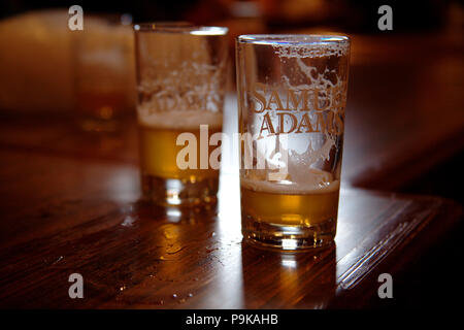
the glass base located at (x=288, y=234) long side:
5 cm
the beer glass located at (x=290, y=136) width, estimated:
5 cm
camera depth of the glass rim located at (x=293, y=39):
49 cm
